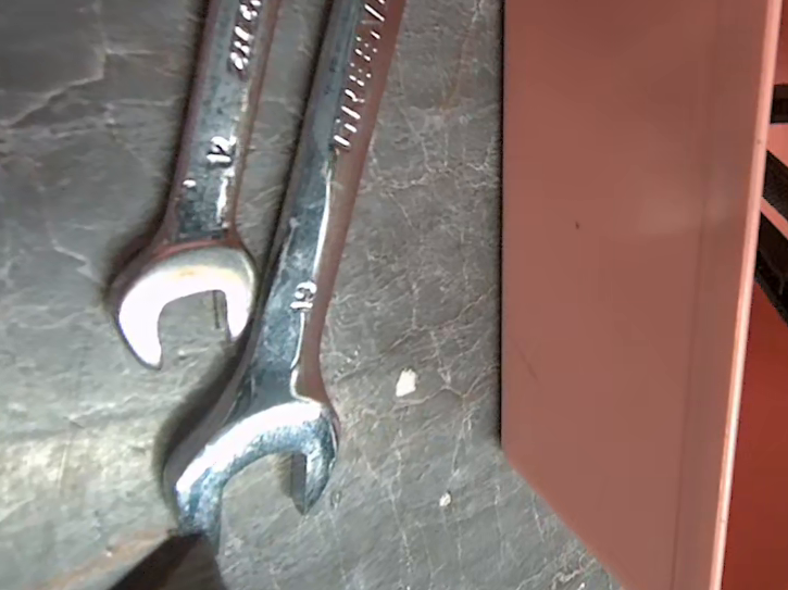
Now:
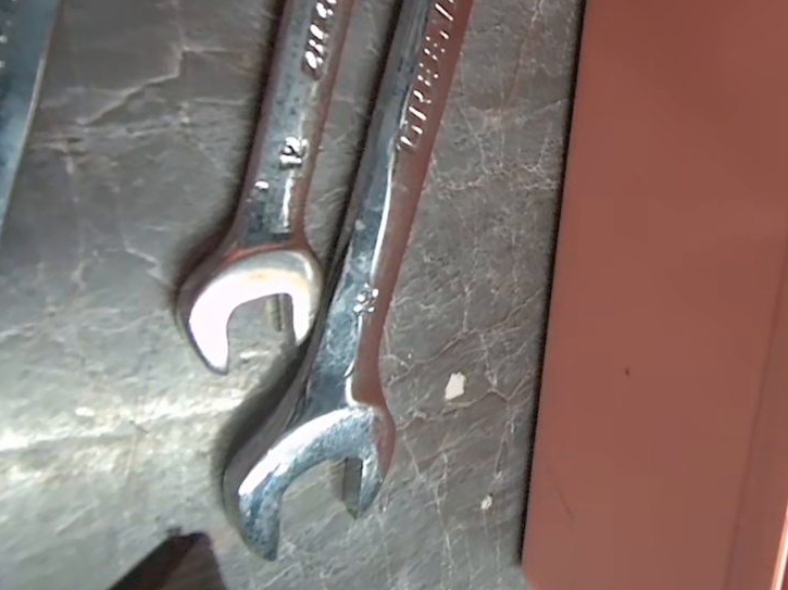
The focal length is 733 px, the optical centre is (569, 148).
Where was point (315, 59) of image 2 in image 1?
[241, 60]
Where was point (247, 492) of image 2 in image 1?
[185, 487]
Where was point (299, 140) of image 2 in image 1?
[228, 139]
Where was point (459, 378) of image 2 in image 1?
[410, 375]
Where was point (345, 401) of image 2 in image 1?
[288, 397]
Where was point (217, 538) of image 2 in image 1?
[160, 533]
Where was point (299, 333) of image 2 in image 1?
[235, 329]
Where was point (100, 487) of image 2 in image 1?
[35, 481]
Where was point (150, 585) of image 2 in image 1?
on the gripper
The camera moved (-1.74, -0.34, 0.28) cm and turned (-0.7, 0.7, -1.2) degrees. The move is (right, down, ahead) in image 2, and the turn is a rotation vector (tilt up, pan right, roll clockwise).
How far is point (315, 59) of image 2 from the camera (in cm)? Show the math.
Same point in image 1: (241, 60)
Lens distortion: small
Without the rotation = (241, 60) rotated by (0.7, -0.7, 1.2) degrees = (232, 43)
Shift in x = 232 − 315 = -83 px
Pixels from centre = 232 − 569 = -337 px
Depth = (focal length × move right − pixels from centre × move ahead) ÷ shift = (733 × (-1.74) − (-337) × 0.28) ÷ (-83) = (-1275.42 − (-94.36)) ÷ (-83) = -1181.06 ÷ (-83) = 14.2 cm
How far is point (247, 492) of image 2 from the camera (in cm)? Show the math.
Same point in image 1: (185, 487)
Lens distortion: small, but non-square pixels can throw off triangulation
Depth by eye ≈ 15.1 cm
